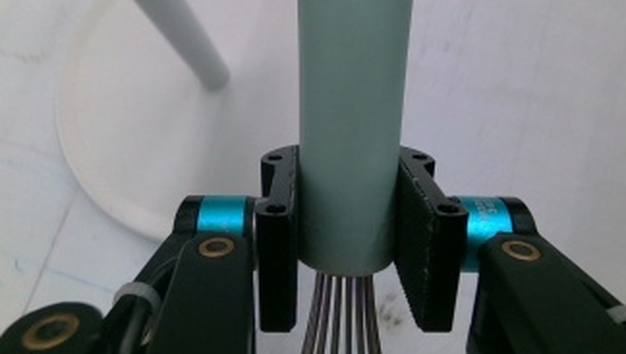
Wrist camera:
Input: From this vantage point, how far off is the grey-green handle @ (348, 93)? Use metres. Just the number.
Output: 0.080
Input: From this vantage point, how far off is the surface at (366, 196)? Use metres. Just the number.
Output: 0.089
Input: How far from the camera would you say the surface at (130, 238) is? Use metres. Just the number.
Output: 0.255
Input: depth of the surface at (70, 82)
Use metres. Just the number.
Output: 0.266
